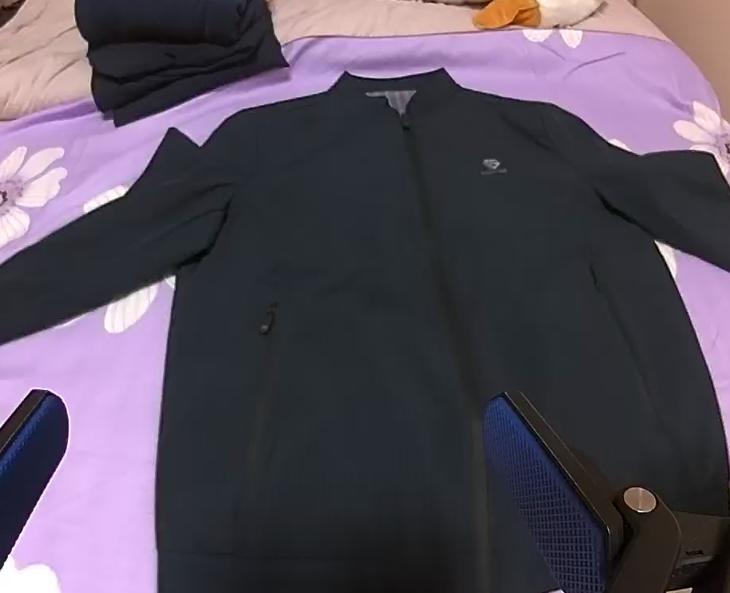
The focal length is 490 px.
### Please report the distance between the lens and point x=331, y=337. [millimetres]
424 millimetres

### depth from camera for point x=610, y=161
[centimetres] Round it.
55 centimetres

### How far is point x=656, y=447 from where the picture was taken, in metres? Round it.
0.35 metres

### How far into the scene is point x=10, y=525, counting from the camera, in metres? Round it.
0.07 metres

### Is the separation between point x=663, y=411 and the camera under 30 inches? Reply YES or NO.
YES

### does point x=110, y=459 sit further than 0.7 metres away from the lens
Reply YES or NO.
NO

